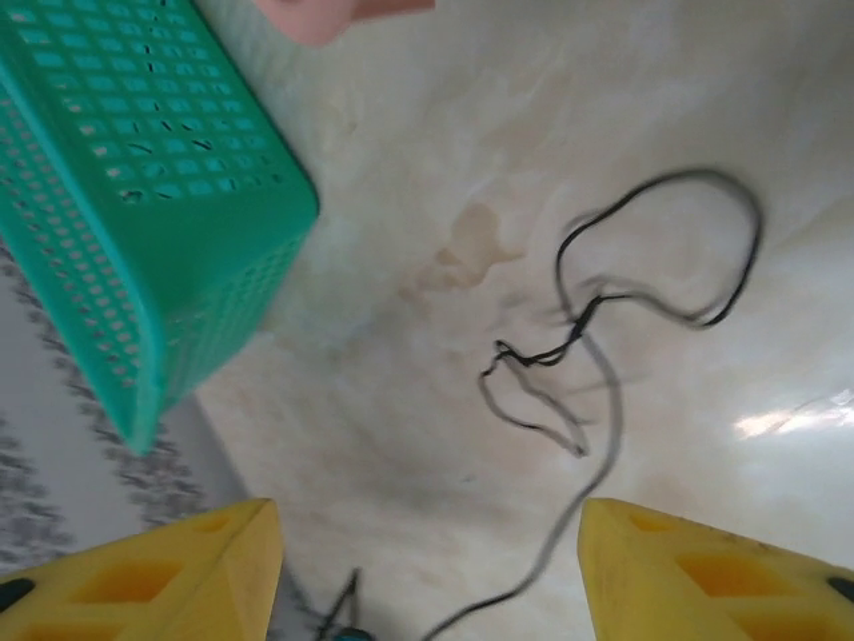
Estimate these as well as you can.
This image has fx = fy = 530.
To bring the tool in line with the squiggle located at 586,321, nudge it right.
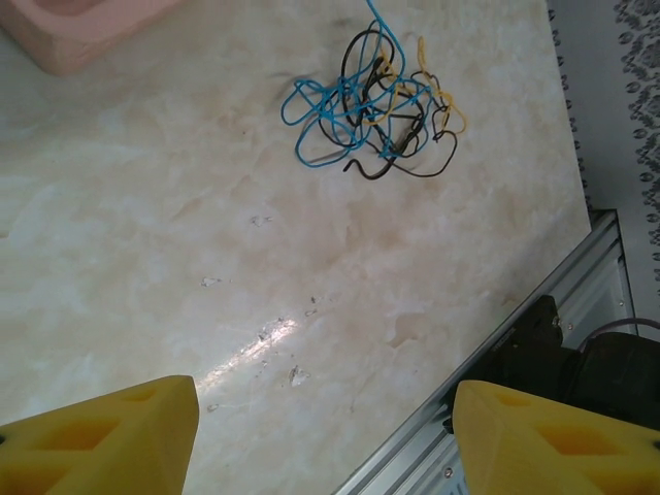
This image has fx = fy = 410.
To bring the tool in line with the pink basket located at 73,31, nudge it left.
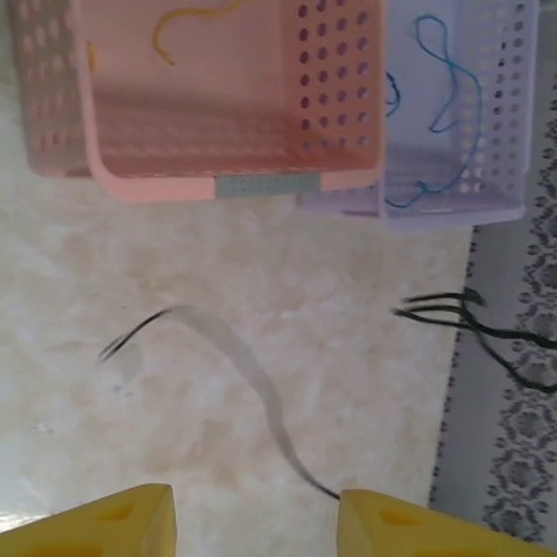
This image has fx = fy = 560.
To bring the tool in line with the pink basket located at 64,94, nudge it left.
